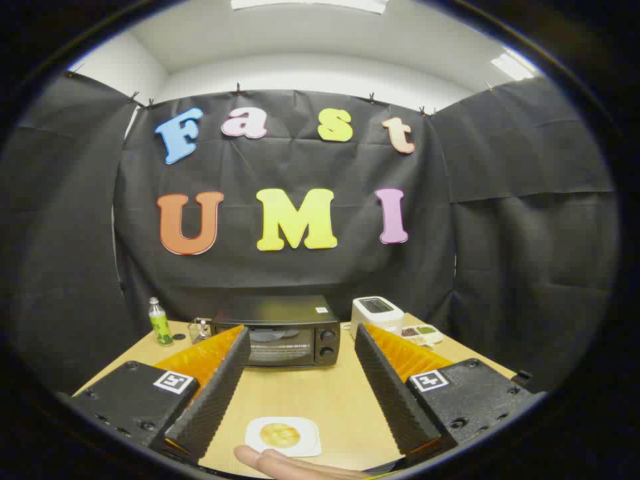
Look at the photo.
**What's the depth of the toaster oven at pixel 278,331 in this frame? I need it in cm.**
approx. 47.7 cm

**Work out how much farther the surface at 423,212 lies from the camera than the surface at 122,285 does. I need it in cm.**
approx. 39.5 cm

**Between the table at pixel 331,400 and the surface at 282,226, which is at greater depth?**
the surface at 282,226

**Find the difference in distance from the camera, the surface at 258,87 versus the surface at 201,261. I need it in cm.**
approx. 13.1 cm

**In terms of distance to the camera, which is greater: the surface at 458,178 or the surface at 204,123?**
the surface at 458,178

